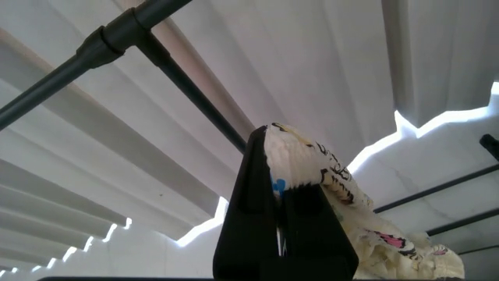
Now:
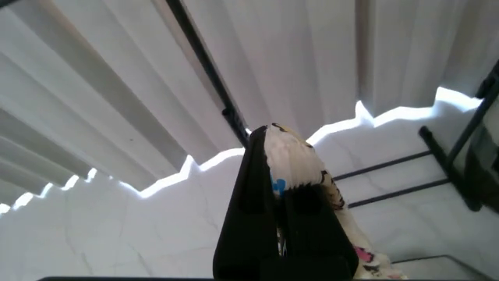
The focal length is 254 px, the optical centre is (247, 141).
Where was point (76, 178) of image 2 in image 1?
[114, 229]
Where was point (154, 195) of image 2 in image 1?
[192, 243]
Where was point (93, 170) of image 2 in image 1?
[129, 219]
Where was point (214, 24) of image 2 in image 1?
[228, 69]
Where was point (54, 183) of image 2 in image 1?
[94, 235]
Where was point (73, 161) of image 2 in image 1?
[109, 214]
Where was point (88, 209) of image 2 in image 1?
[129, 261]
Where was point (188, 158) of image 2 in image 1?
[221, 201]
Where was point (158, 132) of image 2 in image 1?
[187, 180]
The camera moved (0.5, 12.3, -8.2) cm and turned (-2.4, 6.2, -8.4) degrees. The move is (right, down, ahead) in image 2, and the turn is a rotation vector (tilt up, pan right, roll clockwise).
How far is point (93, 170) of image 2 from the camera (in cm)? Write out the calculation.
In image 1: (129, 219)
Lens distortion: small
With the camera's turn undone = (129, 219) rotated by (2.4, -6.2, 8.4) degrees = (85, 191)
Parallax in y = 191 - 170 = 21 px
Pixels from centre = 191 - 141 = 50 px
Depth = (focal length * move down - pixels from centre * move ahead) / parallax = (254 * 12.3 - 50 * (-8.2)) / 21 = (3124.2 - (-410)) / 21 = 3534.2 / 21 = 168.3 cm
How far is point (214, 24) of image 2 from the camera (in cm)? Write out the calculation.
In image 1: (228, 69)
Lens distortion: small
With the camera's turn undone = (228, 69) rotated by (2.4, -6.2, 8.4) degrees = (212, 52)
Parallax in y = 52 - 24 = 28 px
Pixels from centre = 52 - 141 = -89 px
Depth = (focal length * move down - pixels from centre * move ahead) / parallax = (254 * 12.3 - (-89) * (-8.2)) / 28 = (3124.2 - 729.8) / 28 = 2394.4 / 28 = 85.5 cm
